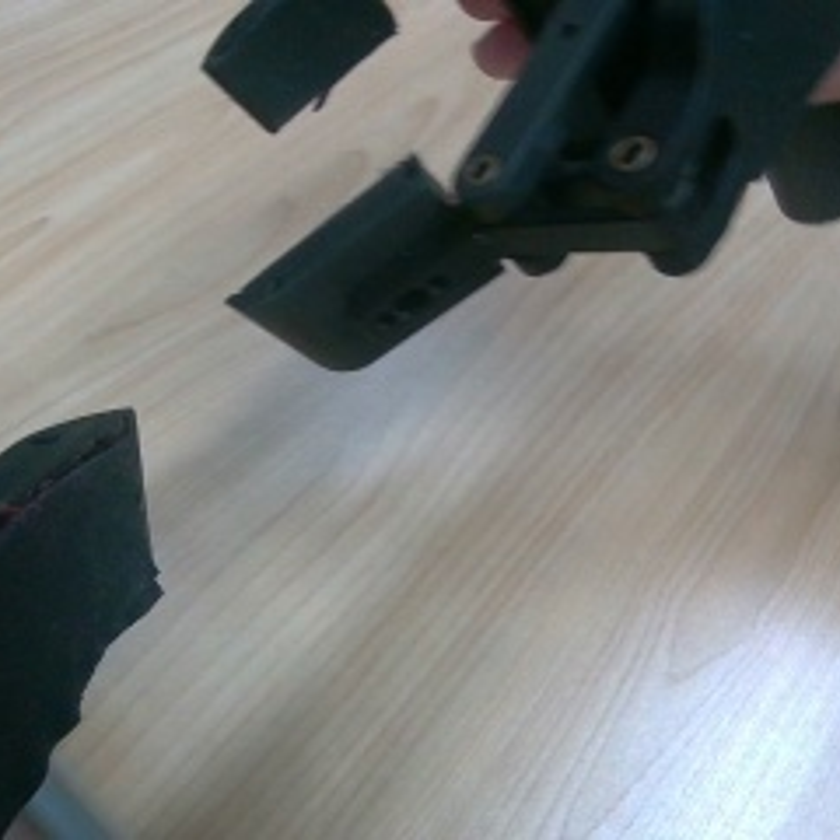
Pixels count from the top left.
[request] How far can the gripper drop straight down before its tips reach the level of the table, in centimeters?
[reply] about 13.4 centimeters
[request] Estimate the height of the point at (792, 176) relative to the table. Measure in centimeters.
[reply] about 10.8 centimeters
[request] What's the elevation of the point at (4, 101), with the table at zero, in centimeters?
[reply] about 0.0 centimeters
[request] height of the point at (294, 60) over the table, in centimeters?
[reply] about 12.1 centimeters
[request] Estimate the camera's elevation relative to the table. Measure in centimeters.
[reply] about 23.5 centimeters
